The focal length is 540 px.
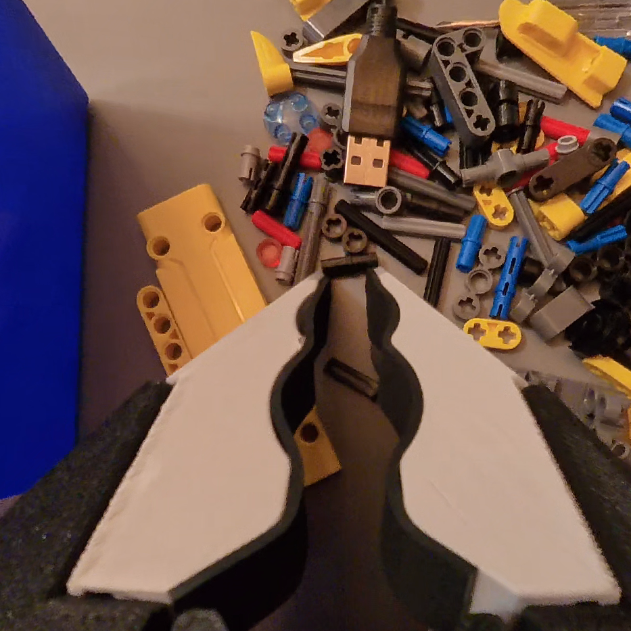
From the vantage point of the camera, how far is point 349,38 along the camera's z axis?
0.16m

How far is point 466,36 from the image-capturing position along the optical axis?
15.5 cm

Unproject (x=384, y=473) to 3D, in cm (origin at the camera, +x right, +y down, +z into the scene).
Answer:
(2.0, 4.3, 14.5)

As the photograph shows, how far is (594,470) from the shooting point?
0.08 metres

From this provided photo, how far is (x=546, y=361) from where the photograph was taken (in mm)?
145

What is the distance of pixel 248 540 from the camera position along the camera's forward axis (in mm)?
69

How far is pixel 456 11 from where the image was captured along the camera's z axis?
0.17m

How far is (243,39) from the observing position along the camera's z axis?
175mm

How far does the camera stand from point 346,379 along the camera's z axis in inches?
5.80

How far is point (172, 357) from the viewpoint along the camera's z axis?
0.16m
